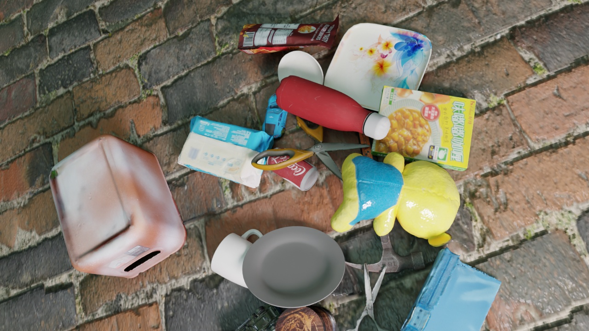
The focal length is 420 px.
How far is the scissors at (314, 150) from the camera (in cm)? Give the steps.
Edge pixels: (251, 163), (368, 145)
True span across the view ~ 22.6 cm
Apparent span = sqrt((368 - 251)**2 + (163 - 145)**2) = 118 px
Distance = focal length * true span / apparent span = 420 * 22.6 / 118 = 80.4 cm
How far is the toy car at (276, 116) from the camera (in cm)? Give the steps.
Edge pixels: (275, 94), (266, 133)
True span across the view ~ 8.4 cm
Apparent span = sqrt((275 - 266)**2 + (133 - 94)**2) = 40 px
Distance = focal length * true span / apparent span = 420 * 8.4 / 40 = 88.2 cm
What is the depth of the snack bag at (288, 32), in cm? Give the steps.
Edge pixels: (238, 41), (337, 32)
True span across the view ~ 21.1 cm
Apparent span = sqrt((337 - 238)**2 + (41 - 32)**2) = 99 px
Distance = focal length * true span / apparent span = 420 * 21.1 / 99 = 89.5 cm
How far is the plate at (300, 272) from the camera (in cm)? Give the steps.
Edge pixels: (242, 267), (345, 267)
True span across the view ~ 18.0 cm
Apparent span = 345 - 242 = 103 px
Distance = focal length * true span / apparent span = 420 * 18.0 / 103 = 73.4 cm
